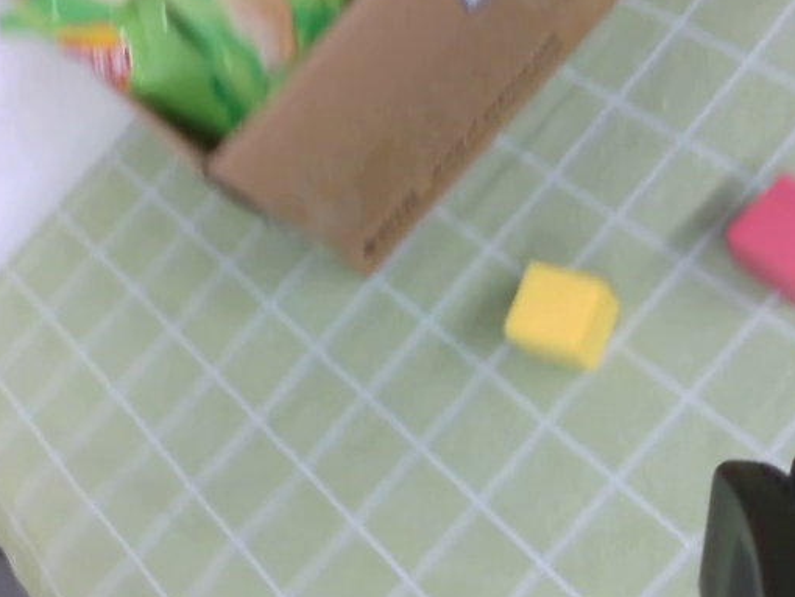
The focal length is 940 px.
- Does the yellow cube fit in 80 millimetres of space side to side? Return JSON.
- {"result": true}
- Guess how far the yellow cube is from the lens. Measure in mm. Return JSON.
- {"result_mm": 415}
